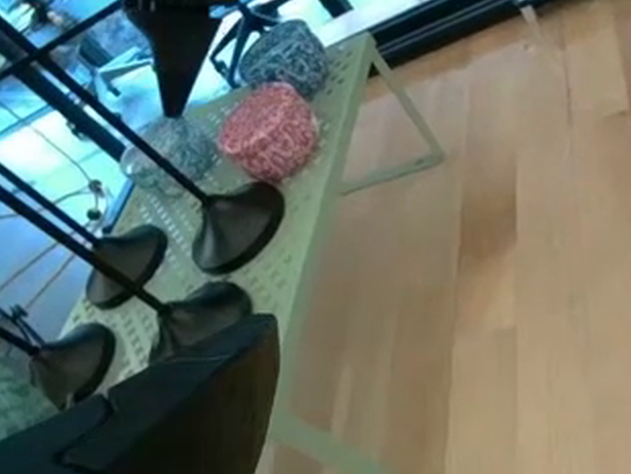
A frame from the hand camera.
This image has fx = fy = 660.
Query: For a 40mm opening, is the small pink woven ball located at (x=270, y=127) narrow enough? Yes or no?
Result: No.
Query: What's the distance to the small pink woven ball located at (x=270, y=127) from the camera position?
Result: Roughly 16.0in.
